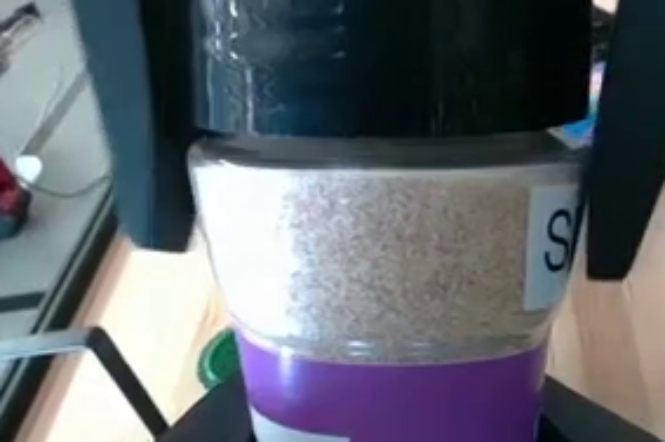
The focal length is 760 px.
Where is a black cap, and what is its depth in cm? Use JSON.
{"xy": [391, 3], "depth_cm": 6.3}
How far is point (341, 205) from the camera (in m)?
0.066
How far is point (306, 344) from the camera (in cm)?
7.2
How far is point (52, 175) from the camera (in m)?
2.696
